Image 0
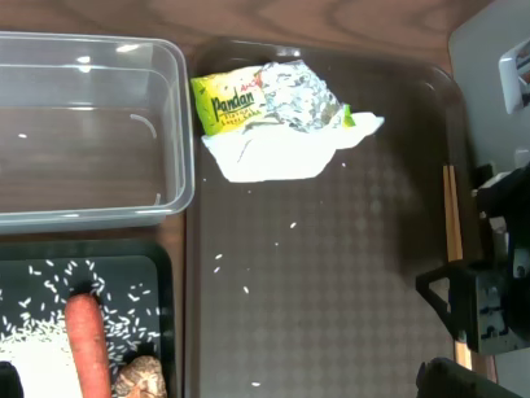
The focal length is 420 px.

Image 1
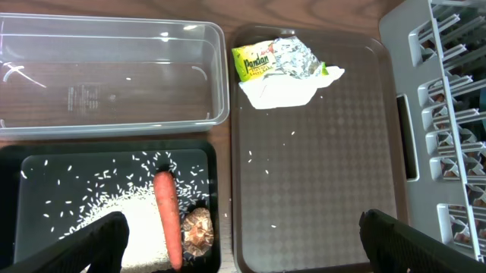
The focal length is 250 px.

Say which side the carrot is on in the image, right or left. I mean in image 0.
Left
